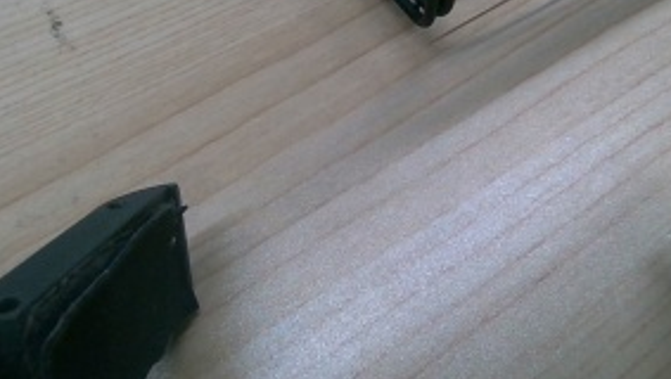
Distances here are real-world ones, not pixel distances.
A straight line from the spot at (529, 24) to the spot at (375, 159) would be 2in long.
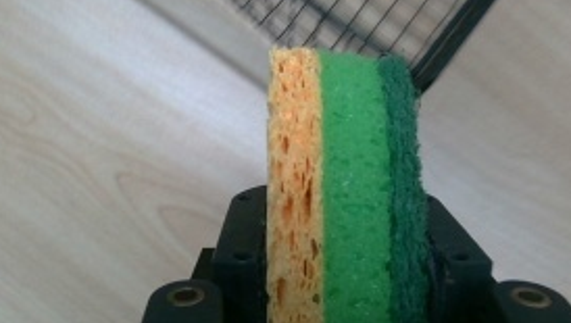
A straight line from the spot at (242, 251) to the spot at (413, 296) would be 1in long.
